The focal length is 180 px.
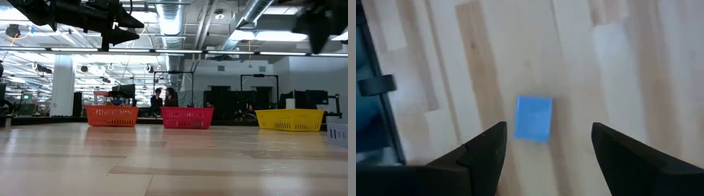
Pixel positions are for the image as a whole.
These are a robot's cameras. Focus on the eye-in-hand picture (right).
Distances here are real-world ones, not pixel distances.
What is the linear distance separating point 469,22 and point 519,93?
121 millimetres

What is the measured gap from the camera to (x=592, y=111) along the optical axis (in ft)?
0.80

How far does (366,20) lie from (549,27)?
0.900ft

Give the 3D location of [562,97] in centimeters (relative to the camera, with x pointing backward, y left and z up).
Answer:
(-24.7, -4.4, 0.1)

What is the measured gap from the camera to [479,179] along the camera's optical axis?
0.219ft

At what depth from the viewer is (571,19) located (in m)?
0.23

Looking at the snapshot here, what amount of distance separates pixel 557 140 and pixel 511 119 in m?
0.07

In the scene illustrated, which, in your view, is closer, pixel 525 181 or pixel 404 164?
pixel 525 181

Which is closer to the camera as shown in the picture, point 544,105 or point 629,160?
point 629,160

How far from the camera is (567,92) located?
0.806 ft

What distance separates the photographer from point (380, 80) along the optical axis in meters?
0.28

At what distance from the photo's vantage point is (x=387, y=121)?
0.952 ft

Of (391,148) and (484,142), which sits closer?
(484,142)

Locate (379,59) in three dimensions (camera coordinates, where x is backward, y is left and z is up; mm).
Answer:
(-280, 229, 59)

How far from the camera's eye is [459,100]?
0.882 feet

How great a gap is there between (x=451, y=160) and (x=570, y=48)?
0.698ft

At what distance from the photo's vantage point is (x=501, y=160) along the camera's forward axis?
0.09 metres
